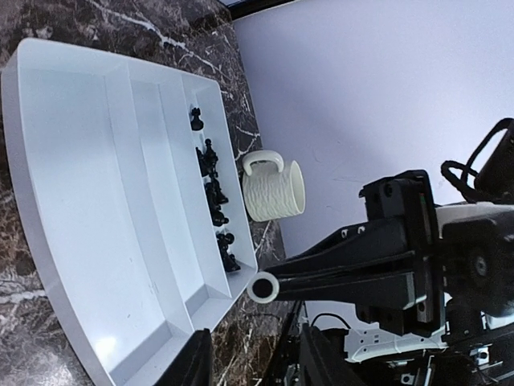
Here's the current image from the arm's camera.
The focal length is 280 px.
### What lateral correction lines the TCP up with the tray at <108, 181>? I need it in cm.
12.1 left

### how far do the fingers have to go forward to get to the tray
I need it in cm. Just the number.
13.1

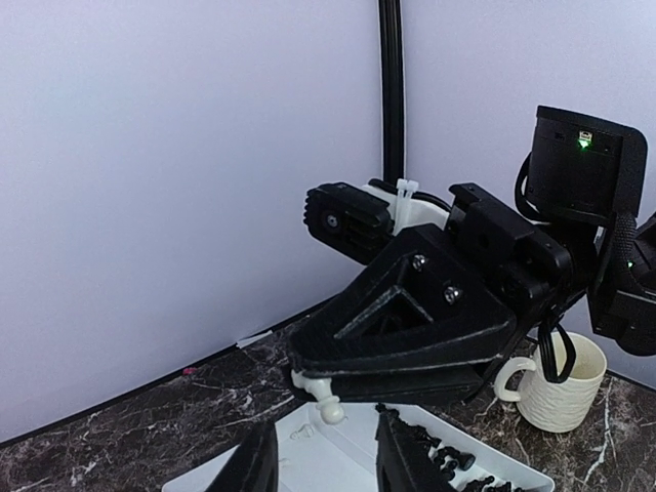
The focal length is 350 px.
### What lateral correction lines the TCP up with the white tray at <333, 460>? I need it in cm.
1.2 right

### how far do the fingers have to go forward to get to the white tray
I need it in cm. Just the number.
14.2

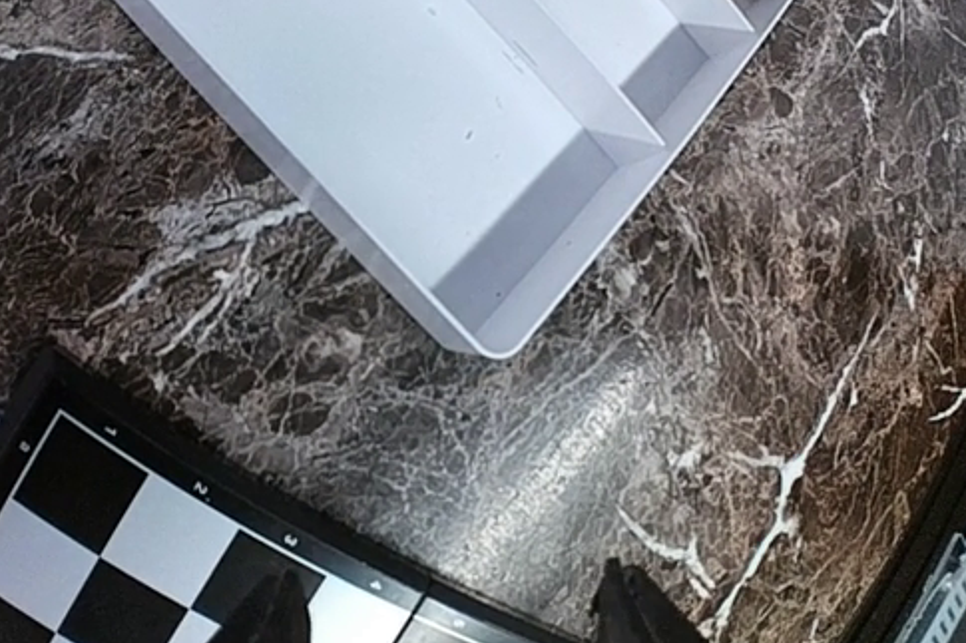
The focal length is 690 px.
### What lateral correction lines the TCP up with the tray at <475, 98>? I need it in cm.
1.0 right

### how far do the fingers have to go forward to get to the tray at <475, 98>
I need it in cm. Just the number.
18.3

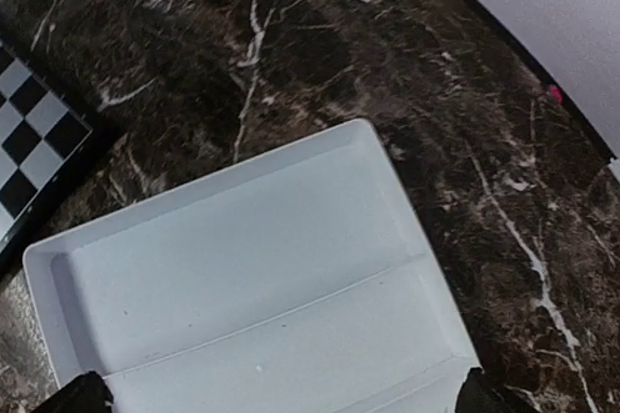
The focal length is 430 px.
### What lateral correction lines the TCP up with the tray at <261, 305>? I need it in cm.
1.5 left

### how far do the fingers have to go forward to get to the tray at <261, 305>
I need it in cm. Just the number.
16.4

